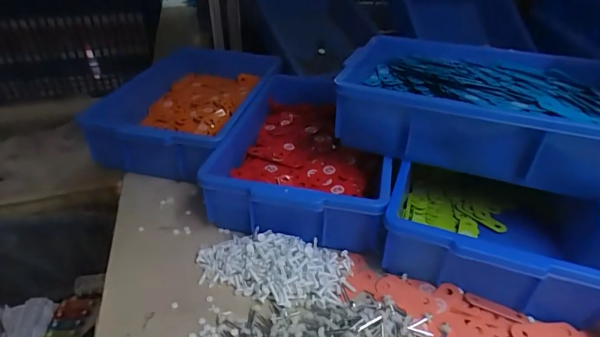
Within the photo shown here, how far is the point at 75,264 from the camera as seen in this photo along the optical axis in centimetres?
101.0

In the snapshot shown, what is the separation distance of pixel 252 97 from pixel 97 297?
27.59 inches

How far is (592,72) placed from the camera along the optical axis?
556 mm

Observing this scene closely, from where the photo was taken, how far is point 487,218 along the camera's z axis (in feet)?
1.813

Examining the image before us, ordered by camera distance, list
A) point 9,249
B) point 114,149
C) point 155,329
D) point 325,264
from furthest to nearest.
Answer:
point 9,249
point 114,149
point 325,264
point 155,329

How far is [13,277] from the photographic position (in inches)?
39.80

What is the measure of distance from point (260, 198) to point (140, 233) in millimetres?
189

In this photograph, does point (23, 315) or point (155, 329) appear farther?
point (23, 315)

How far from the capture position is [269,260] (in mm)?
471

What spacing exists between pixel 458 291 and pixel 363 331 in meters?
0.130

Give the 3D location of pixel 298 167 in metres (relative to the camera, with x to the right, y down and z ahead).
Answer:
(-0.002, -0.002, 0.590)

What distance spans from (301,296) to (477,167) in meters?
0.271

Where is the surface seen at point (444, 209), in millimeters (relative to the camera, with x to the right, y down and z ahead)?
(211, 59, 570)

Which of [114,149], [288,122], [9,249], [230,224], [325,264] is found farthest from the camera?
[9,249]

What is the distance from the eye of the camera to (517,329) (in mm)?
417

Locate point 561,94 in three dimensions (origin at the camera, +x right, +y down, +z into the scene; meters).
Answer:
(0.354, -0.100, 0.530)

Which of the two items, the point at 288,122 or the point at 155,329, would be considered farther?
the point at 288,122

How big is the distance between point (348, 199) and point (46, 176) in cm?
103.6

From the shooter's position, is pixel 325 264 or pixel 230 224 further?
pixel 230 224

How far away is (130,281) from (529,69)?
0.631 meters

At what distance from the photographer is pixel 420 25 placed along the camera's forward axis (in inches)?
40.27

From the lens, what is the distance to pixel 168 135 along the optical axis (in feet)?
1.817

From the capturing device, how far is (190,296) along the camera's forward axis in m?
0.454
